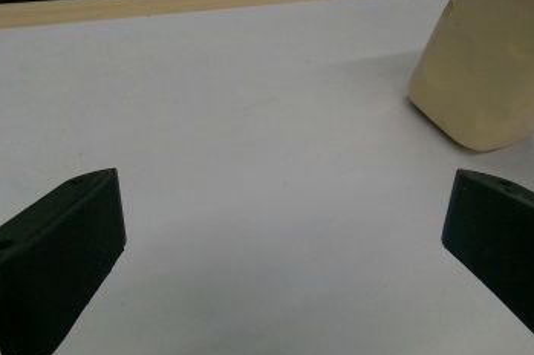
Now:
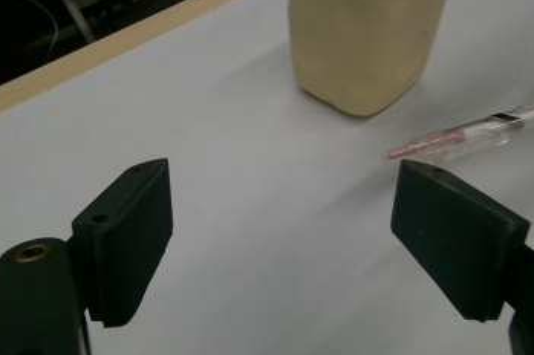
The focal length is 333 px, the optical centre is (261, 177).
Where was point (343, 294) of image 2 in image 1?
[427, 318]
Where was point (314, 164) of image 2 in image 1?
[412, 179]
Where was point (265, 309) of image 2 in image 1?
[342, 305]
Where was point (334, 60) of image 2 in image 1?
[473, 83]
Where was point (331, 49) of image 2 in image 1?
[475, 71]
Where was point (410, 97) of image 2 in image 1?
[520, 149]
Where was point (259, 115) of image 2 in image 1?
[361, 113]
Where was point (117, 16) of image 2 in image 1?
out of view
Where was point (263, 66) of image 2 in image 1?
[372, 69]
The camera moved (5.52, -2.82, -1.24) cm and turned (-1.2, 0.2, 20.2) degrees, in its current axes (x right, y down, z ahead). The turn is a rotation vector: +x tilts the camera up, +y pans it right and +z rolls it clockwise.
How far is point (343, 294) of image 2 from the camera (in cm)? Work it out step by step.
Same point in image 1: (427, 318)
Lens distortion: small
With the camera's turn undone = (427, 318) rotated by (1.2, -0.2, -20.2) degrees = (461, 245)
Disparity in x = 461 - 343 = 118 px
Pixels from centre = 461 - 261 = 200 px
Depth = (focal length * move right - pixels from centre * move ahead) / disparity = (333 * 5.52 - 200 * (-1.24)) / 118 = (1838.16 - (-248)) / 118 = 2086.16 / 118 = 17.7 cm
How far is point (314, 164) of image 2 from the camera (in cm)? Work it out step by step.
Same point in image 1: (412, 179)
Lens distortion: small
With the camera's turn undone = (412, 179) rotated by (1.2, -0.2, -20.2) degrees = (401, 120)
Disparity in x = 401 - 314 = 87 px
Pixels from centre = 401 - 261 = 140 px
Depth = (focal length * move right - pixels from centre * move ahead) / disparity = (333 * 5.52 - 140 * (-1.24)) / 87 = (1838.16 - (-173.6)) / 87 = 2011.76 / 87 = 23.1 cm
